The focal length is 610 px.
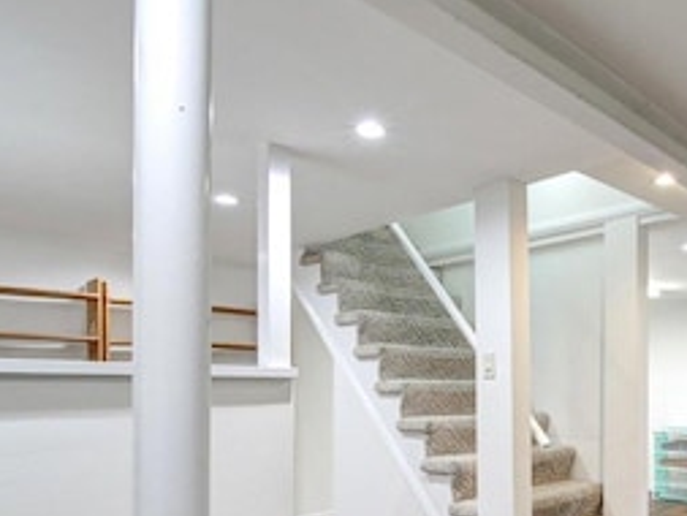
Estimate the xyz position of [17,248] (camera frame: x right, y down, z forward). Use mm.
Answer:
(-2059, 31, 5280)

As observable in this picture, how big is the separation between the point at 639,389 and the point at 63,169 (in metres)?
3.11

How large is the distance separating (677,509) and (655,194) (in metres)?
3.94

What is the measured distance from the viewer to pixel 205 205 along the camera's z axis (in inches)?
43.4

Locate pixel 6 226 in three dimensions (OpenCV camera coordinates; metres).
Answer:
(-2.05, -0.11, 5.14)

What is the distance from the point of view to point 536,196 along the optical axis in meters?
4.09

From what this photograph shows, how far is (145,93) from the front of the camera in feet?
3.62

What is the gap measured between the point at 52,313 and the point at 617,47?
470 centimetres

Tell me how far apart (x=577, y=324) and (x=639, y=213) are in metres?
0.85

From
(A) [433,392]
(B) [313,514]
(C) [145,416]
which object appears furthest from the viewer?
(B) [313,514]

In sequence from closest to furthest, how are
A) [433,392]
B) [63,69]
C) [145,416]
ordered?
[145,416] → [63,69] → [433,392]

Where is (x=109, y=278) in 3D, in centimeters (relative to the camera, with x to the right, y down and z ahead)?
(-160, 24, 557)

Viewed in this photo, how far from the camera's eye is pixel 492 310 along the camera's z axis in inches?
112

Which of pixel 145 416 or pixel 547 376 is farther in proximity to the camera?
pixel 547 376

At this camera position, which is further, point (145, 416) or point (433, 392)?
point (433, 392)

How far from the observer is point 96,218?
4.60 m

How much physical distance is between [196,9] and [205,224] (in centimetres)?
32

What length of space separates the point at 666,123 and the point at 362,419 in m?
2.43

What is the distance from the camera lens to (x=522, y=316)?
2763 millimetres

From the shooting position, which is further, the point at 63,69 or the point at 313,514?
the point at 313,514

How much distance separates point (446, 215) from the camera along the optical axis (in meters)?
5.14

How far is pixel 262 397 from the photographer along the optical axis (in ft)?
8.18

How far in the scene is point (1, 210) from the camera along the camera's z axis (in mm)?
4560
